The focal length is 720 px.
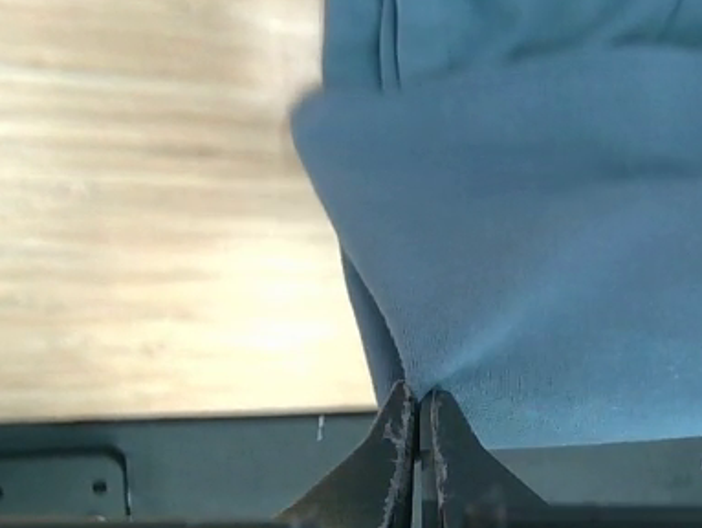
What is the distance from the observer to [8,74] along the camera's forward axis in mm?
277

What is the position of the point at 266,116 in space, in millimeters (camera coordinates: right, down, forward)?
(-32, -57, 294)

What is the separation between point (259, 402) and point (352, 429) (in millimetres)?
45

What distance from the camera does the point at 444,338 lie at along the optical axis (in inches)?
6.18

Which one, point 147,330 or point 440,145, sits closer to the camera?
point 440,145

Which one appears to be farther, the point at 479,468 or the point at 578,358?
the point at 578,358

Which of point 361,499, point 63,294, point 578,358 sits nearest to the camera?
point 361,499

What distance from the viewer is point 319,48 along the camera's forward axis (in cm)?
29.0

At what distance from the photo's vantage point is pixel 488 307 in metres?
0.167

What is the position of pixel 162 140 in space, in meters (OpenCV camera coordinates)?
(-0.071, -0.047, 0.290)

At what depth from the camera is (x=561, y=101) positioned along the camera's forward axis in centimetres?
29.5

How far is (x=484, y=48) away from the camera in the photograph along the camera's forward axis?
0.293 metres

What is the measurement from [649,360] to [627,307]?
0.015m

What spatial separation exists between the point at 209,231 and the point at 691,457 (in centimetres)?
27.7

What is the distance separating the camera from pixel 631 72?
0.298 m

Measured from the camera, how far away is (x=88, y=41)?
278mm

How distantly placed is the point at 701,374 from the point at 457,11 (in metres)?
0.181

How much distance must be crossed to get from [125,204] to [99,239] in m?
0.017

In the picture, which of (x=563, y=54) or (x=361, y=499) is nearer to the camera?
(x=361, y=499)

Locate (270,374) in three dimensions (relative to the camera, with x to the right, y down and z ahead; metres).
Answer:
(-0.035, 0.049, 0.321)

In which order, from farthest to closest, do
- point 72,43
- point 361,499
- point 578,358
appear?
point 72,43
point 578,358
point 361,499

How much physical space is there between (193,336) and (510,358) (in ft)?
0.609

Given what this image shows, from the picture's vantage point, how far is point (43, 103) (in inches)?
11.07
